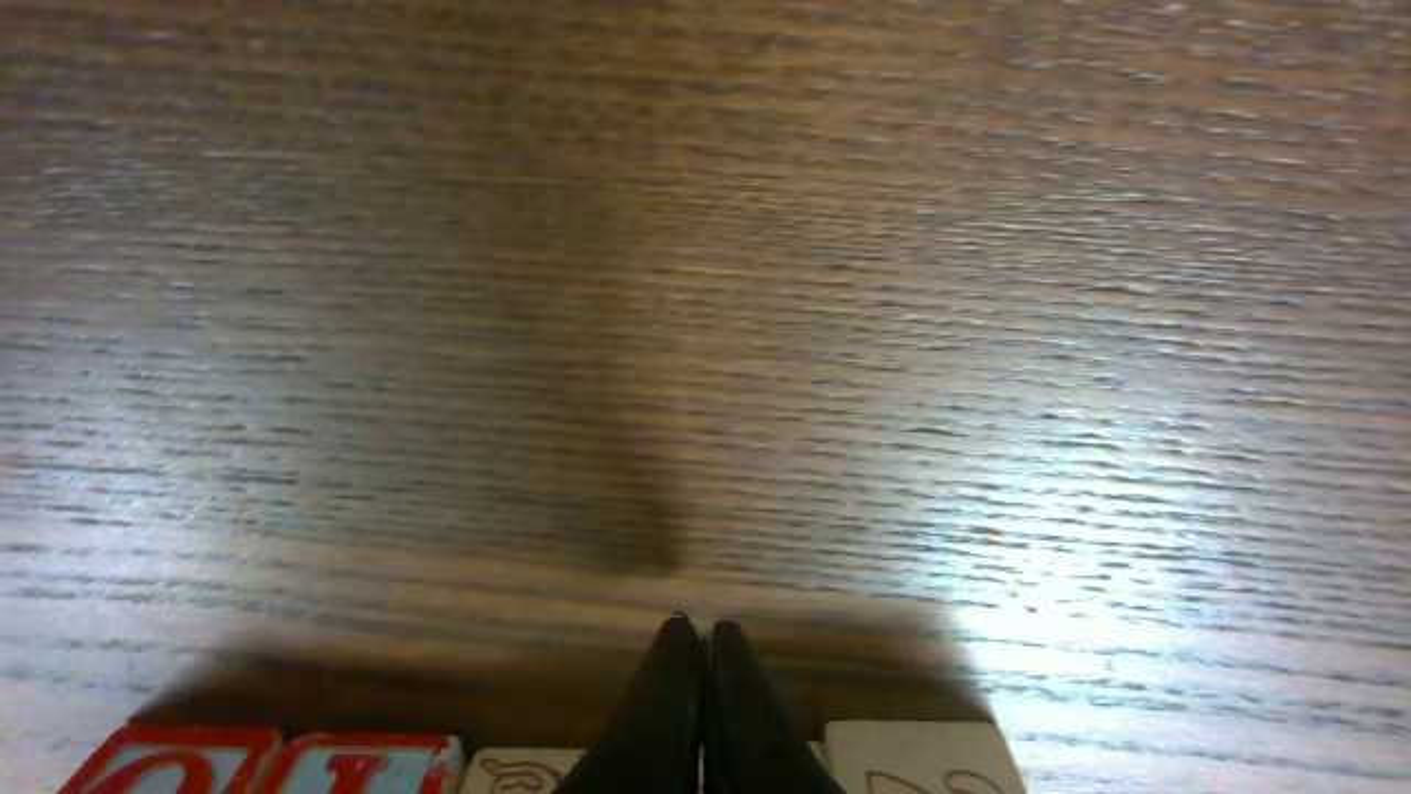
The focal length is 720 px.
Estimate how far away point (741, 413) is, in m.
0.095
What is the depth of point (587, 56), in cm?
7.8
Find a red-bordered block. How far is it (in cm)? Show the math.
Pixel: (331, 762)
Opposite edges: (276, 764), (461, 764)
Size in the image = 461 - 276 = 185 px
True size ~ 3.0 cm
Distance from the camera = focal length * true size / size in the image = 720 * 3.0 / 185 = 11.7 cm
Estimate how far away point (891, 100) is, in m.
0.079
